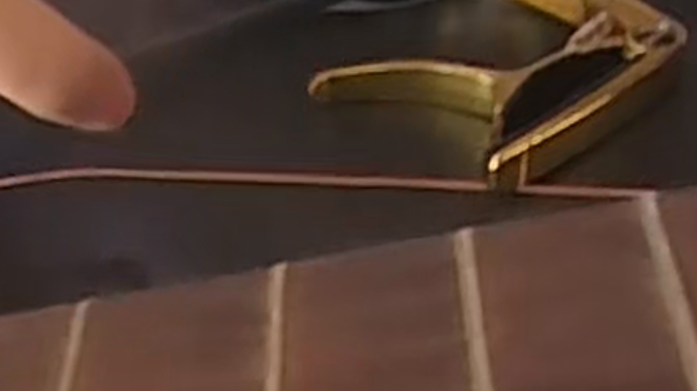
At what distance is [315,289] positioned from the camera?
166 mm

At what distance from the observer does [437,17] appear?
1.181 feet

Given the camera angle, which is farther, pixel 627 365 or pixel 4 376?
pixel 4 376

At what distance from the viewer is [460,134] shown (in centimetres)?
29.4

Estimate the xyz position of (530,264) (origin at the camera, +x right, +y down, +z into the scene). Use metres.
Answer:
(0.023, 0.009, 0.160)

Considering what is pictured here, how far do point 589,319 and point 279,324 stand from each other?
4.0cm

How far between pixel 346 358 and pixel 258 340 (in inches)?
0.50

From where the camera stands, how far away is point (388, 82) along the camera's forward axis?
304 millimetres

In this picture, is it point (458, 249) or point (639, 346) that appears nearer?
point (639, 346)

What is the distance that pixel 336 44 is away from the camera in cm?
34.8

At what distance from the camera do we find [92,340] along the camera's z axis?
16.7 cm

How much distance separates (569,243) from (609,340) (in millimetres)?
18

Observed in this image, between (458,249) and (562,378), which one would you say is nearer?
(562,378)

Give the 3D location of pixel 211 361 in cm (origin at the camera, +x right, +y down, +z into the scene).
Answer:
(-1.7, 2.1, 16.0)

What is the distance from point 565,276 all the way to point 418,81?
0.149 metres

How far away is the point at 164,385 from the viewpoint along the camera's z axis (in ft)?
0.522

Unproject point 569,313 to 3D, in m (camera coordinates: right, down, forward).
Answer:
(0.027, 0.014, 0.152)

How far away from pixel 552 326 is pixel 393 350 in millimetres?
20

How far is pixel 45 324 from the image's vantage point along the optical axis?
0.566 feet

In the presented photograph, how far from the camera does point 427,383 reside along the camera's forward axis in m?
0.149
